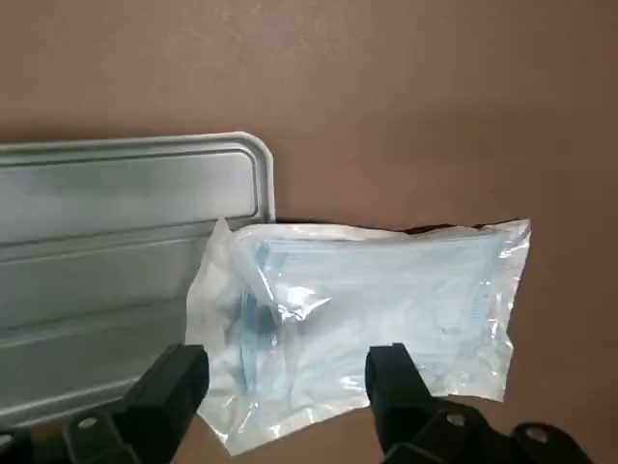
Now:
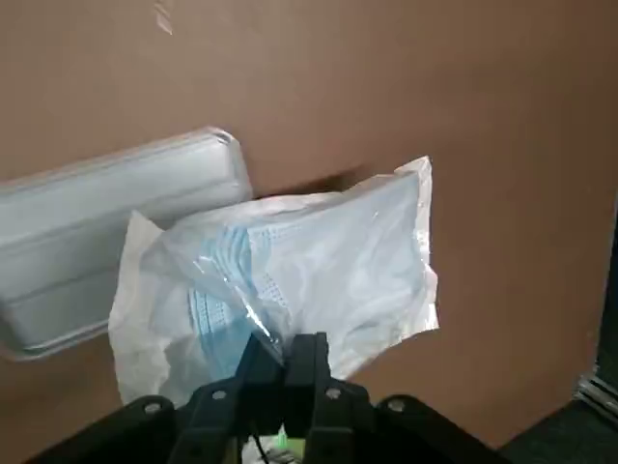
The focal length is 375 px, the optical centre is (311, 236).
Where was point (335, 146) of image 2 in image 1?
[413, 196]
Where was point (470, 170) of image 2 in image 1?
[568, 261]
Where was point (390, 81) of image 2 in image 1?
[510, 119]
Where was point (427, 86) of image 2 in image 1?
[552, 138]
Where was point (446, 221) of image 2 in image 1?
[520, 322]
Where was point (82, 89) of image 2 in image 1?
[8, 1]
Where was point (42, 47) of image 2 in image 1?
out of view
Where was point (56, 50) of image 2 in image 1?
out of view
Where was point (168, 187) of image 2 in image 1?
[140, 211]
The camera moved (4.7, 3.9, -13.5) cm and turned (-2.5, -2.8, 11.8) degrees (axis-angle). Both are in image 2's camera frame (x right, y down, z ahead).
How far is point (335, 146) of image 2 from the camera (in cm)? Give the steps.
In image 1: (413, 196)
Lens distortion: small
Corrected for the turn = (413, 196) rotated by (2.5, 2.8, -11.8) degrees = (421, 156)
Disparity in x = 421 - 335 = 86 px
Pixels from centre = 421 - 311 = 110 px
Depth = (focal length * move right - pixels from centre * move ahead) / disparity = (375 * 4.7 - 110 * (-13.5)) / 86 = (1762.5 - (-1485)) / 86 = 3247.5 / 86 = 37.8 cm
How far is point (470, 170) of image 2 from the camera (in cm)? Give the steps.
In image 1: (568, 261)
Lens distortion: small
Corrected for the turn = (568, 261) rotated by (2.5, 2.8, -11.8) degrees = (594, 188)
Disparity in x = 594 - 470 = 124 px
Pixels from centre = 594 - 311 = 283 px
Depth = (focal length * move right - pixels from centre * move ahead) / disparity = (375 * 4.7 - 283 * (-13.5)) / 124 = (1762.5 - (-3820.5)) / 124 = 5583 / 124 = 45.0 cm
